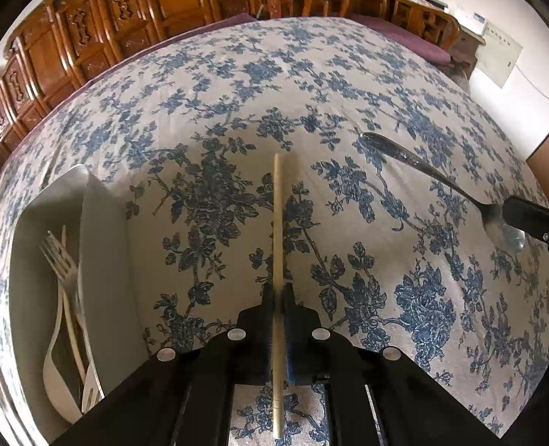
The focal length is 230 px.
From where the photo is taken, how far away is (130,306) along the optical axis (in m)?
0.120

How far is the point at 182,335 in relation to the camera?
12.1 cm

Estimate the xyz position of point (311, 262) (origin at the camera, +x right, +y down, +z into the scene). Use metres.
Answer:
(0.023, 0.024, 0.139)

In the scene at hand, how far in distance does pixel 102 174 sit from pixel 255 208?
6.86 inches

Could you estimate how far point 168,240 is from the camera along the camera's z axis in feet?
0.489

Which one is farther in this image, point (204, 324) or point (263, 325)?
point (204, 324)

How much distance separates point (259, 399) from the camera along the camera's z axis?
0.339 ft

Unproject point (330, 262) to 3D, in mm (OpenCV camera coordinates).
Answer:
(35, 25, 138)

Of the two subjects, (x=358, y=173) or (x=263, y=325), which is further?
(x=358, y=173)

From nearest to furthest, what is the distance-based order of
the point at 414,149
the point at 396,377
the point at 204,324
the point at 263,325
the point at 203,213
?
the point at 396,377 < the point at 263,325 < the point at 204,324 < the point at 203,213 < the point at 414,149

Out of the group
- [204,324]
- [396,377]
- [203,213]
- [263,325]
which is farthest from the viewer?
[203,213]

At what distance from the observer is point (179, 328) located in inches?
4.85

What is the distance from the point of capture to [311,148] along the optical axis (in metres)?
0.179

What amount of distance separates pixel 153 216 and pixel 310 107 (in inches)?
6.89

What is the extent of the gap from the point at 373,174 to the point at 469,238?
0.340ft

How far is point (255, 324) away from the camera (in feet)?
0.278

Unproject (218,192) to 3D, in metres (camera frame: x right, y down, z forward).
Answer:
(-0.041, -0.023, 0.164)

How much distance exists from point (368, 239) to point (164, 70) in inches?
14.93

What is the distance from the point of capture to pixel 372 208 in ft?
0.504

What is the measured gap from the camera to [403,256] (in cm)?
13.7

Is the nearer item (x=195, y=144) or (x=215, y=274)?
(x=215, y=274)

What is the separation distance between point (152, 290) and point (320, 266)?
114 millimetres

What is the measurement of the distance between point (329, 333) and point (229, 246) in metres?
0.090
